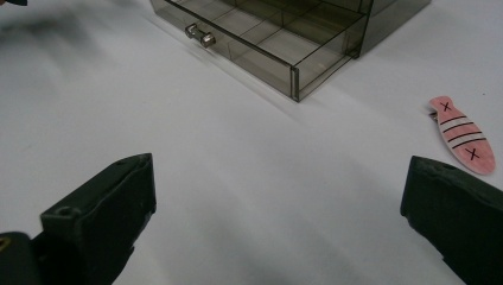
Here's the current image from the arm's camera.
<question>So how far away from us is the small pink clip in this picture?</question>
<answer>0.157m.</answer>
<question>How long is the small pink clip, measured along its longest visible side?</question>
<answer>0.056m.</answer>
